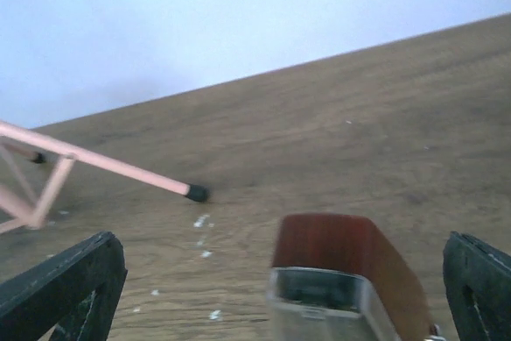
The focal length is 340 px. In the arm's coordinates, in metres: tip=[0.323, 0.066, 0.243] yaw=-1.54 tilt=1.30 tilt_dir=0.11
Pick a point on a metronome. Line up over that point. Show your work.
Metronome: at (341, 284)
Going straight down, the gripper lands at: (312, 304)
Offset right in the image ≈ 0.011 m
Offset up in the image ≈ 0.005 m
Image right, in the arm's axes = (cos(yaw), sin(yaw)) = (cos(-1.54), sin(-1.54)) = (0.031, -1.000)
Image up, in the arm's axes = (-sin(yaw), cos(yaw)) = (1.000, 0.031)
Move = offset right × image right + offset up × image up = 0.011 × (0.031, -1.000) + 0.005 × (1.000, 0.031) = (0.005, -0.011) m
New position = tip + move = (0.323, 0.066) + (0.005, -0.011) = (0.328, 0.055) m
Length of the move = √(0.005² + (-0.011)²) = 0.012 m
Already lined up (within 0.02 m)? 0.012 < 0.02, so yes
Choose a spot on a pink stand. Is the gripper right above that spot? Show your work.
Pink stand: at (26, 214)
Going straight down, the gripper lands at: (312, 304)
Offset right in the image ≈ -0.372 m
Offset up in the image ≈ 0.191 m
Image right, in the arm's axes = (cos(yaw), sin(yaw)) = (cos(-1.54), sin(-1.54)) = (0.031, -1.000)
Image up, in the arm's axes = (-sin(yaw), cos(yaw)) = (1.000, 0.031)
Move = offset right × image right + offset up × image up = -0.372 × (0.031, -1.000) + 0.191 × (1.000, 0.031) = (0.179, 0.378) m
New position = tip + move = (0.323, 0.066) + (0.179, 0.378) = (0.502, 0.444) m
Length of the move = √(0.179² + 0.378²) = 0.418 m
Lined up (within 0.02 m)? 0.418 ≥ 0.02, so no
